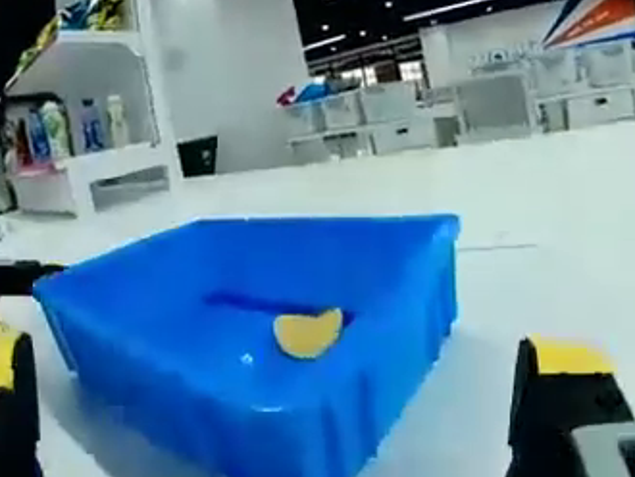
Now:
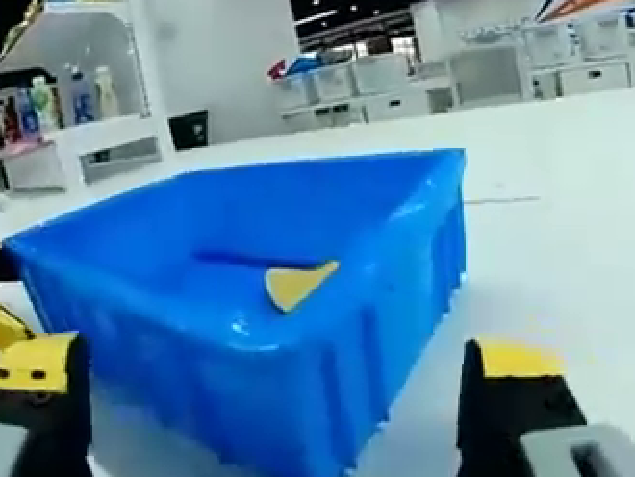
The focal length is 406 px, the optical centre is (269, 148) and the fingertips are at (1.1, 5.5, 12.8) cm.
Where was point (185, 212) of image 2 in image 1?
[195, 261]
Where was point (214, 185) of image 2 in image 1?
[222, 237]
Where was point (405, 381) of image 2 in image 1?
[396, 421]
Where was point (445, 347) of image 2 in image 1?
[434, 389]
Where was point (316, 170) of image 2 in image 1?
[321, 226]
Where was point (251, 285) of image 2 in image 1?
[260, 331]
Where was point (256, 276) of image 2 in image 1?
[265, 321]
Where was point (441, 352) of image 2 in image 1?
[431, 394]
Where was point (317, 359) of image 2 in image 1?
[317, 413]
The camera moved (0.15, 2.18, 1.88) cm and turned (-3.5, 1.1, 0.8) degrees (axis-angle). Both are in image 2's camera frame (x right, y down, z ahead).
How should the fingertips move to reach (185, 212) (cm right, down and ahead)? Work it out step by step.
In image 1: (195, 261)
Lens distortion: too large to triangulate
Estimated depth ≈ 32.0 cm
Right of the camera ≈ -6.8 cm
Down from the camera ≈ 5.2 cm
Offset = (right, down, depth) − fingertips = (-6.8, 5.2, 32.0) − (1.1, 5.5, 12.8) = (-7.9, -0.3, 19.2) cm
Between the fingers? no
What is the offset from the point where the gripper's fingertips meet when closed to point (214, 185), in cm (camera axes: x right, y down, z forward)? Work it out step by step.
In image 1: (222, 237)
Lens distortion: too large to triangulate
Estimated depth ≈ 30.5 cm
Right of the camera = (x − centre x) × depth / focal length = (214 − 269) × 30.5 / 406 = -4.1 cm
Down from the camera = (y − centre y) × depth / focal length = (185 − 148) × 30.5 / 406 = 2.8 cm
Offset = (right, down, depth) − fingertips = (-4.1, 2.8, 30.5) − (1.1, 5.5, 12.8) = (-5.2, -2.7, 17.7) cm
Between the fingers? no
